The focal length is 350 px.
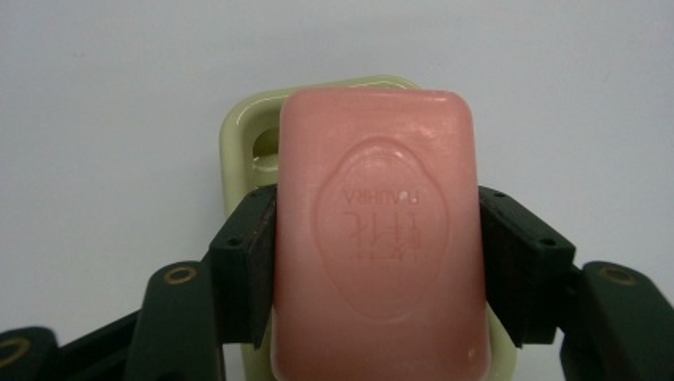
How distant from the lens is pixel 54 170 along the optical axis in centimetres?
15.4

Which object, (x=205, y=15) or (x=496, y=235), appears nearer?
(x=496, y=235)

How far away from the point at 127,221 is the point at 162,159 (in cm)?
3.1

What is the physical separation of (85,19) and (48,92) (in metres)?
0.047

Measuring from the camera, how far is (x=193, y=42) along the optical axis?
0.598 ft

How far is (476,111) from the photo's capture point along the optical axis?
17.5 cm

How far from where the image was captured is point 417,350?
75mm

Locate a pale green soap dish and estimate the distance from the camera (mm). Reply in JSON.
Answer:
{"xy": [242, 135], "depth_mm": 132}

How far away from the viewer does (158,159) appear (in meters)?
0.159

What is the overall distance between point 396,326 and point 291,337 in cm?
2.3

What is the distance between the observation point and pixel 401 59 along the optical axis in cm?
18.4

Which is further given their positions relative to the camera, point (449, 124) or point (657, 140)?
point (657, 140)

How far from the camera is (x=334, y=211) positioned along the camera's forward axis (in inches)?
3.14

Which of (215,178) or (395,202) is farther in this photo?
(215,178)

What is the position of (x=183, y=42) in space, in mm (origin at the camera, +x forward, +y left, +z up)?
(182, 82, 79)

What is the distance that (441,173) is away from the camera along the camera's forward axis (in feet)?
0.272

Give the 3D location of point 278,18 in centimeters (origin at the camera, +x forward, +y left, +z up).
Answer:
(19.0, 3.2, 9.6)

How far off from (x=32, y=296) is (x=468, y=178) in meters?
0.168
